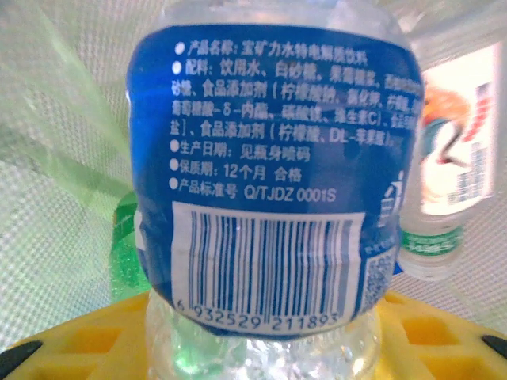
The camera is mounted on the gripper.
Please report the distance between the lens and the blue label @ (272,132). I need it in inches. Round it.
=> 2 inches
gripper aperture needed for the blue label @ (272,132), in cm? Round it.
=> 6 centimetres
